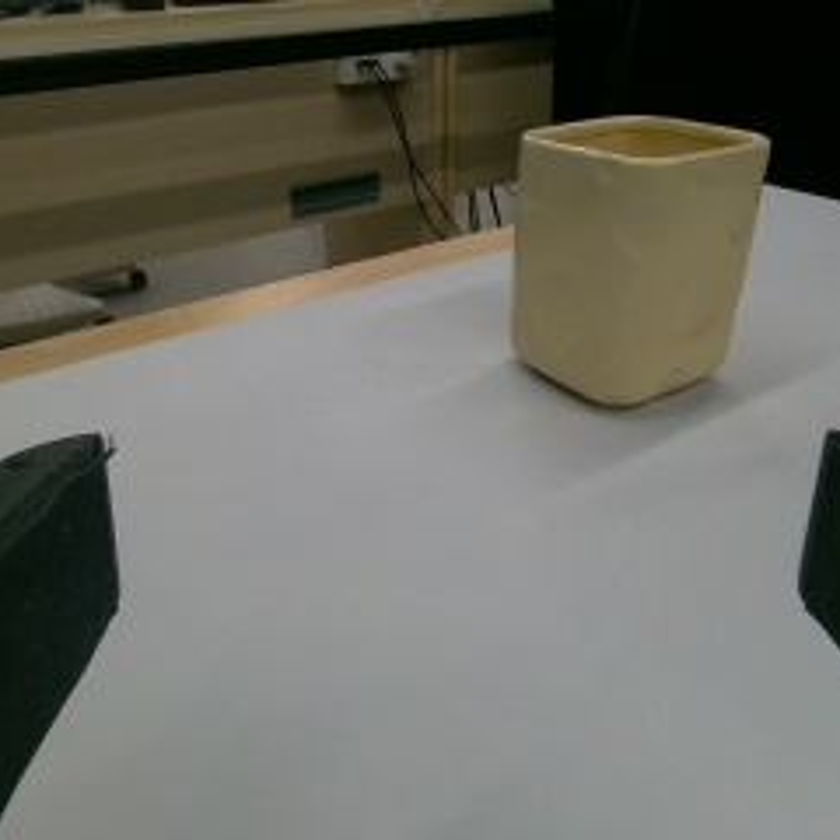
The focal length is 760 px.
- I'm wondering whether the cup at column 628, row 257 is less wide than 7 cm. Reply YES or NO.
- NO.
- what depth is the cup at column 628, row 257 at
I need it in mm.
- Its depth is about 297 mm.
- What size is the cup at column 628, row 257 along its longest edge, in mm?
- 140 mm end to end.
